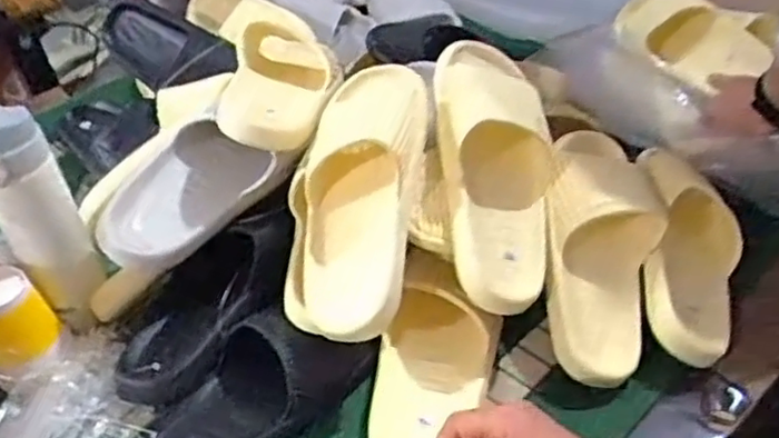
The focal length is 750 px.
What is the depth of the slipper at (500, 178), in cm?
65.2
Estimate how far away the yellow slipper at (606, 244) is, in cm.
67.1
